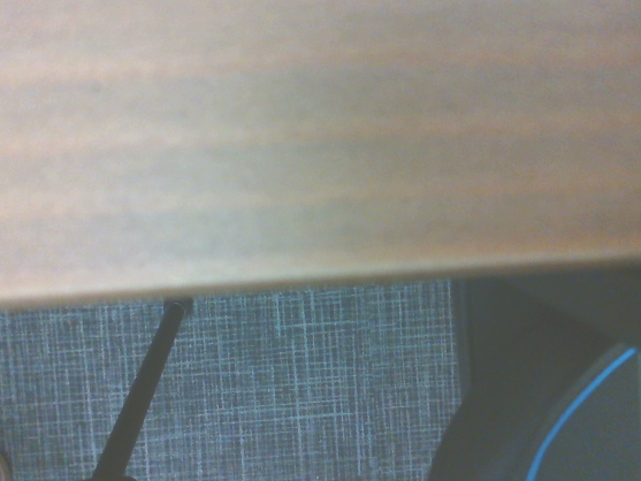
Input: Depth estimate for point (5, 325), please. I need it in centimeters. A rough figure will do. Digits only.
Output: 81
Input: How far does the camera sit from point (104, 382) in centimeters? A rough figure will do. Digits only.
Output: 82
Input: Estimate the true distance between point (104, 382) and point (28, 331). I need it in centimeters. A rough figure will do. Digits only.
Output: 11
